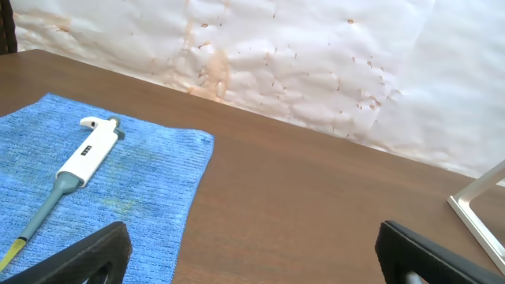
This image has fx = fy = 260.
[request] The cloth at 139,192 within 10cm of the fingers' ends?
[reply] no
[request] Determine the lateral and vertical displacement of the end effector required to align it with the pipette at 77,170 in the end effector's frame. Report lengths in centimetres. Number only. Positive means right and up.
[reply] [-20.9, -8.6]
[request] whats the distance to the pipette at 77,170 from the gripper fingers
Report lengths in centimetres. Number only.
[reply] 28.1
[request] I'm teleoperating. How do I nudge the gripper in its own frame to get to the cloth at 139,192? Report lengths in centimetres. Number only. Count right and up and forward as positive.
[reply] [-14.6, -12.2, 17.7]
